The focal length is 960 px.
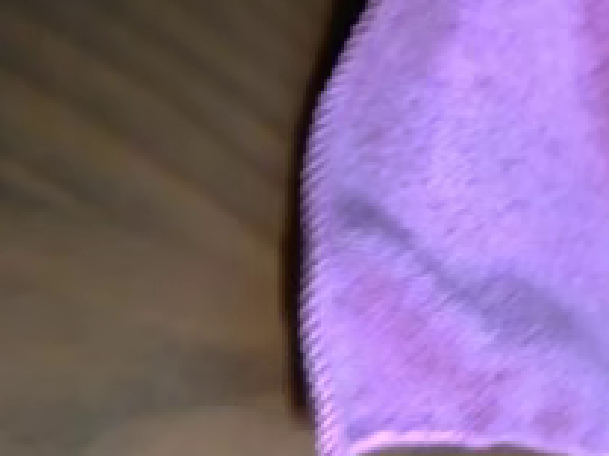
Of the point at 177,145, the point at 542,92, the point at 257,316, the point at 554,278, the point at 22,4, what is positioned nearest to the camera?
the point at 22,4

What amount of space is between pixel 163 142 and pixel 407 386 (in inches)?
3.18

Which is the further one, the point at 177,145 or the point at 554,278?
the point at 554,278

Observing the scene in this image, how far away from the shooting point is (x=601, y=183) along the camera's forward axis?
0.894 ft

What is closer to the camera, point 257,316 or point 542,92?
point 257,316

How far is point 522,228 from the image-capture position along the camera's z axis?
248mm

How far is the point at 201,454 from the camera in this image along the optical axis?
7.48 inches

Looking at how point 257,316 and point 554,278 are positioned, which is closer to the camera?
point 257,316

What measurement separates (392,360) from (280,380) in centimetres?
2.4

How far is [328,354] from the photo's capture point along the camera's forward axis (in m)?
0.19

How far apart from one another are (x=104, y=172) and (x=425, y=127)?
0.254 feet

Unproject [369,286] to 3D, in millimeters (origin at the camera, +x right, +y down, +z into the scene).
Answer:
(14, 12, 196)

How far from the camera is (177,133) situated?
0.17 m

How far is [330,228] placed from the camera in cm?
18.5

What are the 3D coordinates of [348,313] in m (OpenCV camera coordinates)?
(0.009, 0.017, 0.193)

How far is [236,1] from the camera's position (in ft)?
0.56

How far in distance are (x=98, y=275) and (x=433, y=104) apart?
0.08 m

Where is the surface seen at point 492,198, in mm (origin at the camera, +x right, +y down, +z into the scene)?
(47, -7, 237)

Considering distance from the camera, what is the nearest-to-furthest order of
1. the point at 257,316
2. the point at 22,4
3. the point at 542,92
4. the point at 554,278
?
the point at 22,4 → the point at 257,316 → the point at 542,92 → the point at 554,278

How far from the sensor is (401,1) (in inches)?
7.33

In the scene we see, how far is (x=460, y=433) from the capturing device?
232 millimetres

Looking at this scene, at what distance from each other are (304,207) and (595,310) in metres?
0.13

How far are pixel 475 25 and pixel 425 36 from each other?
0.02 metres
